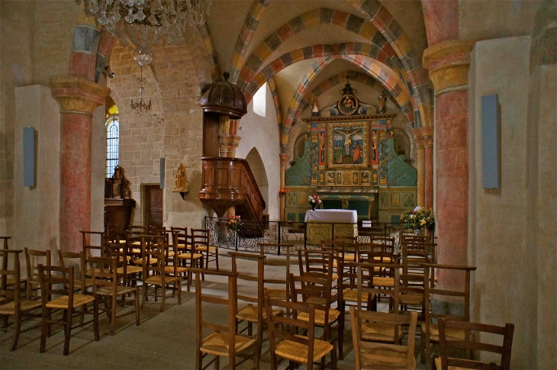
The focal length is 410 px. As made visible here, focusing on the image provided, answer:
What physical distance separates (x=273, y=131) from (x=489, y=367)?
14397 mm

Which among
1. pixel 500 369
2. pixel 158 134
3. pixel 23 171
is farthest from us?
pixel 158 134

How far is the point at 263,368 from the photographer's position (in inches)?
134

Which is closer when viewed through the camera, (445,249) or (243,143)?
(445,249)

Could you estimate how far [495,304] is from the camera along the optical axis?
11.8 feet

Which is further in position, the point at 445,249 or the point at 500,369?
the point at 445,249

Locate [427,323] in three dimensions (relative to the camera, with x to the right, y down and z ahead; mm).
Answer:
(1126, 1048, 3061)

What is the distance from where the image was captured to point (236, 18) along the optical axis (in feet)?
32.3

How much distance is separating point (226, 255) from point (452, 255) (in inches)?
220

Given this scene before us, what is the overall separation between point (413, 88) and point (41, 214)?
26.1 ft

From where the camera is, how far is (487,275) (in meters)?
3.64

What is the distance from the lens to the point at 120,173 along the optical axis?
13141 mm

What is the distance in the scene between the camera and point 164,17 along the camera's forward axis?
4723 mm

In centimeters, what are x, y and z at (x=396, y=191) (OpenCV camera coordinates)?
(453, 26, 1560)

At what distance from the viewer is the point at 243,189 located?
10062 mm

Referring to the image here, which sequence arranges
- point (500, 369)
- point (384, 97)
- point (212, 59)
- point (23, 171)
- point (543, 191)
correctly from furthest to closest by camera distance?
point (384, 97)
point (212, 59)
point (23, 171)
point (543, 191)
point (500, 369)

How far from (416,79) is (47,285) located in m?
8.31

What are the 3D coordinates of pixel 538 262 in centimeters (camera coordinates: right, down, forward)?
(179, 53, 279)

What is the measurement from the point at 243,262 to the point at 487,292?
585 cm

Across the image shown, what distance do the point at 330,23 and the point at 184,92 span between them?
4270mm

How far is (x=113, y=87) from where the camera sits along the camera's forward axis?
1310 cm

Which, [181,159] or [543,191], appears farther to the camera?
[181,159]

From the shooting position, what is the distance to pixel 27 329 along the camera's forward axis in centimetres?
406
